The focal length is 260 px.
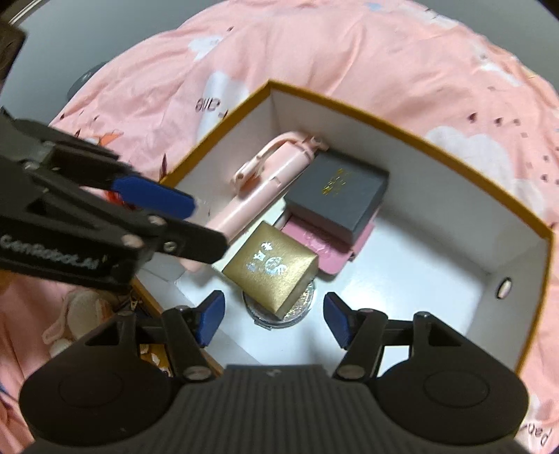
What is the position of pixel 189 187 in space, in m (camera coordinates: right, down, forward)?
(-0.072, -0.039, 0.210)

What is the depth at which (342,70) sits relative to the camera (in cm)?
27.4

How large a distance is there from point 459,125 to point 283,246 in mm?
250

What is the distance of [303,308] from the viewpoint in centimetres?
22.6

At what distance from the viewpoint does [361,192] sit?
21.8 centimetres

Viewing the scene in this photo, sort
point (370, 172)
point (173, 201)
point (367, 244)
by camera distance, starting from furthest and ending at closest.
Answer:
point (367, 244) > point (370, 172) > point (173, 201)

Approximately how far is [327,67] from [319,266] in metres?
0.244

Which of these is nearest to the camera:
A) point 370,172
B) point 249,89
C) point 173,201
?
point 173,201

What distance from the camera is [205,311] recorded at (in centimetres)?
10.3

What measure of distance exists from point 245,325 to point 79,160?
0.662ft

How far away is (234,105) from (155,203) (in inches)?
7.86

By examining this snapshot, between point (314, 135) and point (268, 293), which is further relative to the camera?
point (314, 135)

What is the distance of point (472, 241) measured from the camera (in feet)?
0.636

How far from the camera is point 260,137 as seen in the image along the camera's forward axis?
249 mm

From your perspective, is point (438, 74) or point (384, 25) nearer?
point (438, 74)

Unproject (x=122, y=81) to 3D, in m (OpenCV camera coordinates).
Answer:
(-0.296, -0.298, 0.378)

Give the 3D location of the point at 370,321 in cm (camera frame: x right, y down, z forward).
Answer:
(3.4, 3.1, 8.4)

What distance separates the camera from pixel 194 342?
71 mm

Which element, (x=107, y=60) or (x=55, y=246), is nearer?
(x=55, y=246)

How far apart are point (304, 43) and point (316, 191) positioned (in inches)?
8.84

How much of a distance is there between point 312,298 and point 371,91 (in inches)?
9.45

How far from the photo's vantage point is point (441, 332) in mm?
70

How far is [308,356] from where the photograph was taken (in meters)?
0.223
